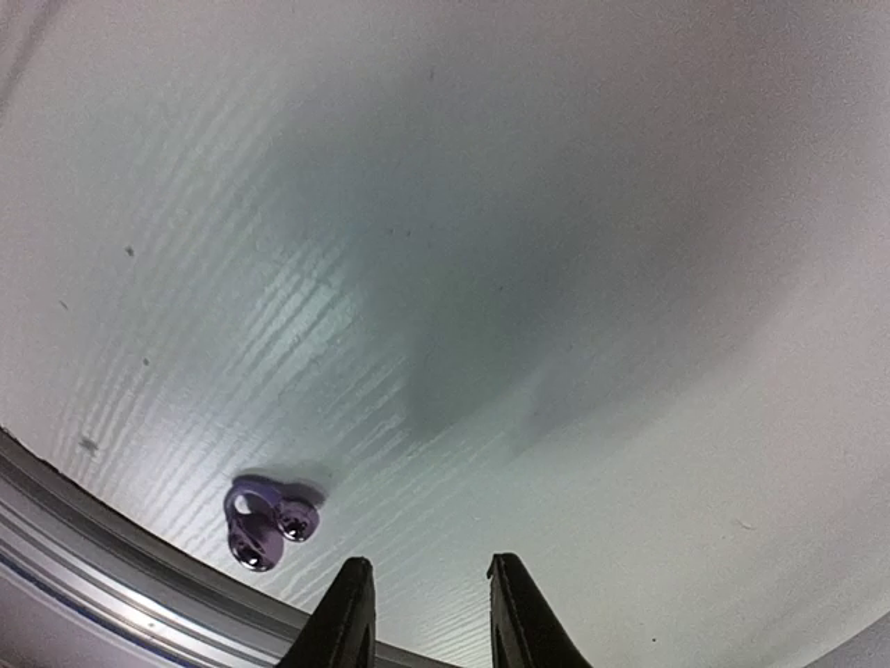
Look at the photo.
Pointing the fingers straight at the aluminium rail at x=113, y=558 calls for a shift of 12.9 cm left and 5.8 cm down.
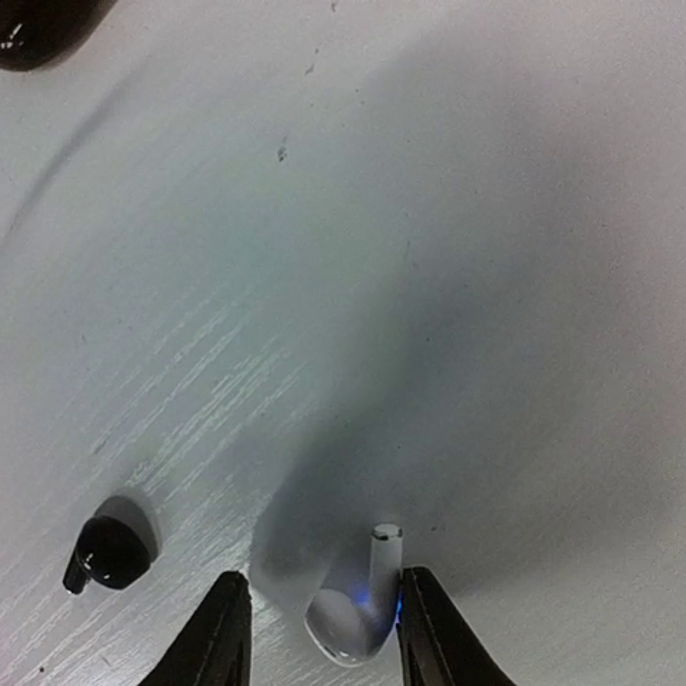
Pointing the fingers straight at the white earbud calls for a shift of 0.5 cm right and 0.1 cm down.
